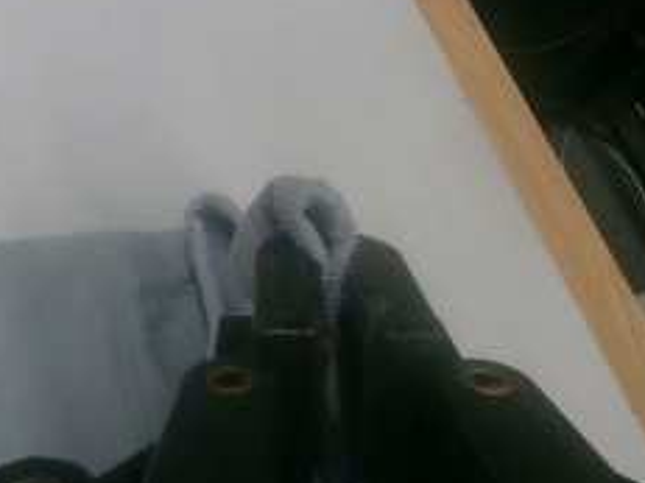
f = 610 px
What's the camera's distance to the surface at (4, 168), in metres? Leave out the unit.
0.207

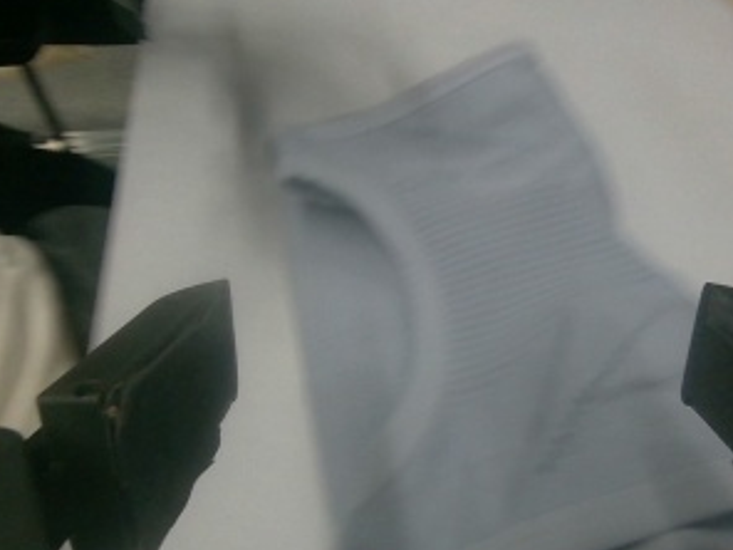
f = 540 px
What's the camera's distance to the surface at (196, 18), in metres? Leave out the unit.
0.428

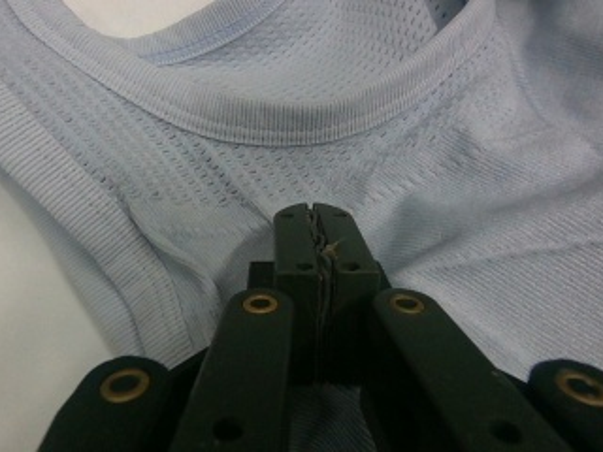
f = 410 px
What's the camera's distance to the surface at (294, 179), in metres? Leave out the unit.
0.117

